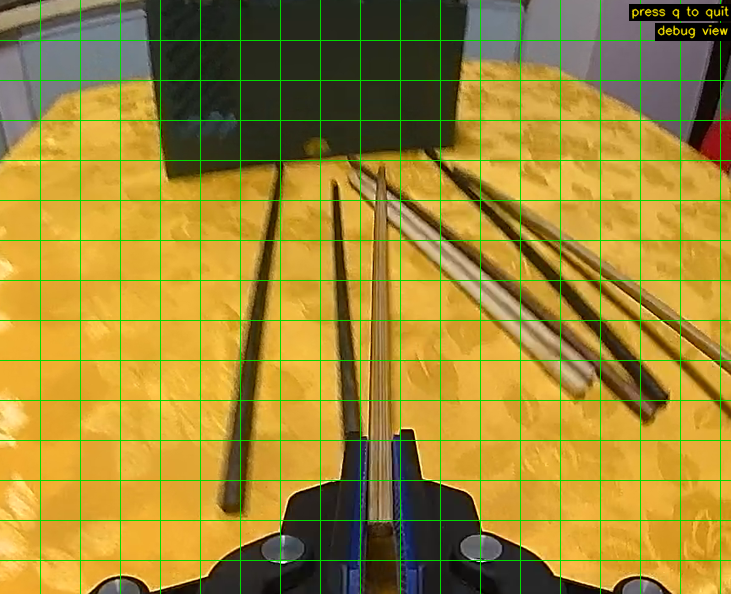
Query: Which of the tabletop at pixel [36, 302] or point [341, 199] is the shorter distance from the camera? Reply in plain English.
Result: Between point [341, 199] and the tabletop at pixel [36, 302], the nearer to the camera turns out to be the tabletop at pixel [36, 302].
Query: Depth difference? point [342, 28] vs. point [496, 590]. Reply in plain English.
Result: The offset in depth of point [342, 28] relative to point [496, 590] is 232mm.
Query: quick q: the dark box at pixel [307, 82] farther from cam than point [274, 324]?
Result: Yes
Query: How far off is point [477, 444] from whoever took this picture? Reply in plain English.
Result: In this image, the depth of point [477, 444] is roughly 174mm.
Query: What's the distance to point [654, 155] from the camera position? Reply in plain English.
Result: The distance between the lens and point [654, 155] is 415mm.
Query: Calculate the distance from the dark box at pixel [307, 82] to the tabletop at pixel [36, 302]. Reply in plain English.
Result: From the dark box at pixel [307, 82] to the tabletop at pixel [36, 302] it is 209mm.
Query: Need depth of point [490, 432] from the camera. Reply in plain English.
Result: In camera coordinates, point [490, 432] has a depth of 178mm.
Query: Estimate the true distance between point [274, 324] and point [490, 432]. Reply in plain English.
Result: The 3D distance between point [274, 324] and point [490, 432] comes to 100mm.
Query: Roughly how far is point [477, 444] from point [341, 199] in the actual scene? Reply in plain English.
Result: The 3D distance between point [477, 444] and point [341, 199] comes to 182mm.
